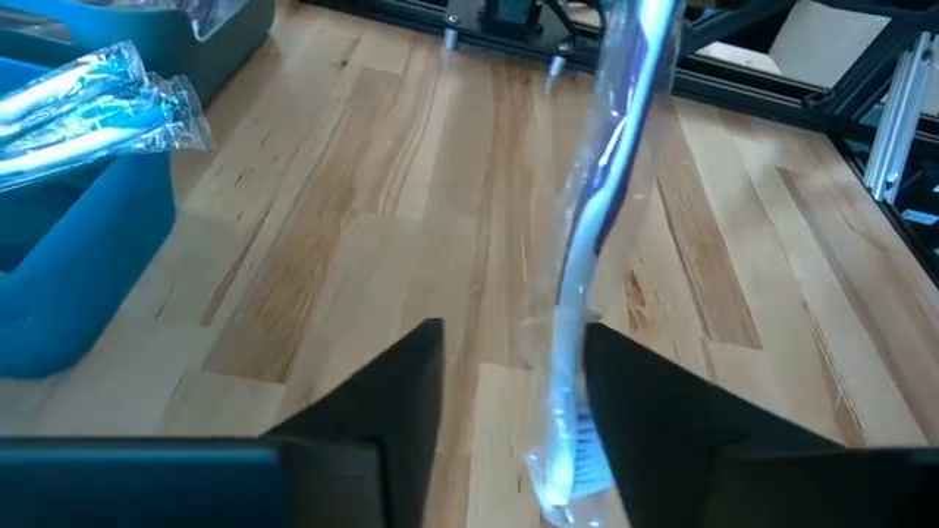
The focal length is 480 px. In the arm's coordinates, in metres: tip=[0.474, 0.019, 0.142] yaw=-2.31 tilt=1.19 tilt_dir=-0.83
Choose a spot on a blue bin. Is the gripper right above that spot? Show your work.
Blue bin: at (85, 225)
Spot straight below the gripper: (516, 352)
Gap right in the image ~ -0.149 m
Gap up in the image ~ 0.074 m
Image right, in the arm's axes = (cos(yaw), sin(yaw)) = (cos(-2.31), sin(-2.31)) = (-0.674, -0.739)
Image up, in the arm's axes = (-sin(yaw), cos(yaw)) = (0.739, -0.674)
Move = gap right * image right + gap up * image up = -0.149 * (-0.674, -0.739) + 0.074 * (0.739, -0.674) = (0.155, 0.060) m
Goal = tip + move = (0.474, 0.019) + (0.155, 0.060) = (0.629, 0.079) m
Length of the move = sqrt(0.155**2 + 0.060**2) = 0.166 m
Lined up (within 0.02 m)? 0.166 >= 0.02, so no
